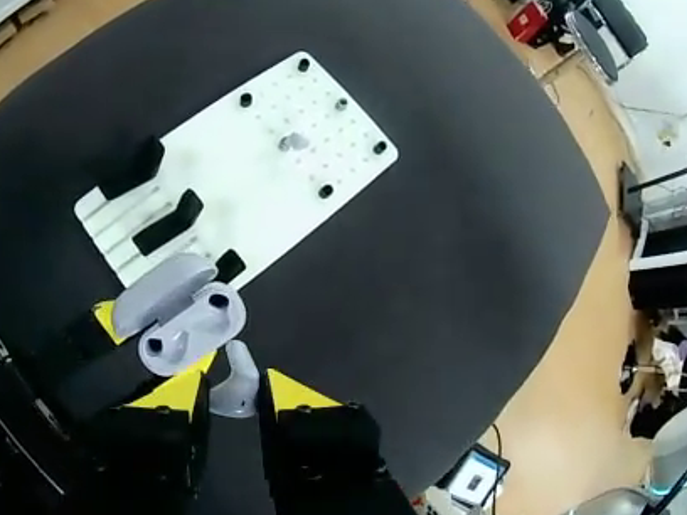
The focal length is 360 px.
### How far into the scene is the point at (293,162), counting from the camera in centimetres? Tell me briefly.
Around 33.0 cm.

### Find the depth of the point at (244,53). (Unit: centimetres) Tell me briefly.
Maybe 33.2 cm.

### Guess how far the point at (42,332) is from the lens. (Unit: centimetres) Tell me briefly.
Somewhere near 24.0 cm.

### Please compare the point at (295,4) and the point at (164,211) and say which is nearer to the camera. Answer in a sentence.
The point at (164,211) is nearer.

### what is distance between the point at (239,453) and the point at (244,53)
(Unit: centimetres) Tell me briefly.
approx 41.4 cm

### How far is the point at (295,4) located from the point at (268,91) in centimetres? Tell me briefly.
Best guess: 15.1 cm.

### distance from camera to the point at (268,91) in centimetres? Tell me briefly.
33.0 cm.

### How far back from the lens is the point at (239,453) in centimetres? Answer in a sentence.
Its depth is about 29.1 cm.

